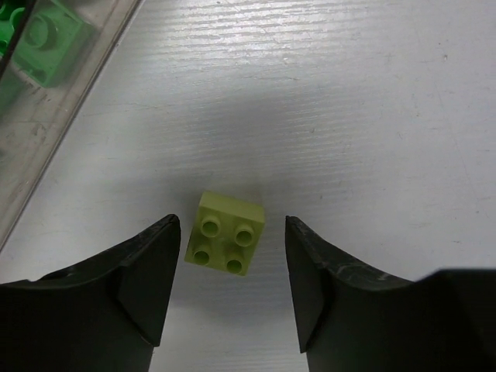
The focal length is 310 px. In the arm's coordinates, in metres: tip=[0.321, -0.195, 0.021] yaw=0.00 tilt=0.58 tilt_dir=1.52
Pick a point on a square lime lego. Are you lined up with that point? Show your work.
Square lime lego: pixel (229, 224)
Spot straight below the gripper: (231, 223)
Error right in the picture: about -0.001 m
Error up in the picture: about 0.003 m
Picture right, in the arm's axes = (cos(yaw), sin(yaw)) = (cos(0.00), sin(0.00)) = (1.000, 0.000)
Picture up, in the arm's axes = (-sin(yaw), cos(yaw)) = (0.000, 1.000)
Move = error right * picture right + error up * picture up = -0.001 * (1.000, 0.000) + 0.003 * (0.000, 1.000) = (-0.001, 0.003) m
Goal = tip + move = (0.321, -0.195) + (-0.001, 0.003) = (0.320, -0.192) m
Distance to move = sqrt((-0.001)^2 + 0.003^2) = 0.003 m
Lined up (within 0.02 m)? 0.003 < 0.02, so yes
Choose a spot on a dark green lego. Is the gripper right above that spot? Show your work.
Dark green lego: pixel (56, 34)
Spot straight below the gripper: (231, 223)
Error right in the picture: about -0.069 m
Error up in the picture: about 0.084 m
Picture right, in the arm's axes = (cos(yaw), sin(yaw)) = (cos(0.00), sin(0.00)) = (1.000, 0.000)
Picture up, in the arm's axes = (-sin(yaw), cos(yaw)) = (0.000, 1.000)
Move = error right * picture right + error up * picture up = -0.069 * (1.000, 0.000) + 0.084 * (0.000, 1.000) = (-0.069, 0.084) m
Goal = tip + move = (0.321, -0.195) + (-0.069, 0.084) = (0.252, -0.111) m
Distance to move = sqrt((-0.069)^2 + 0.084^2) = 0.109 m
Lined up (within 0.02 m)? 0.109 >= 0.02, so no
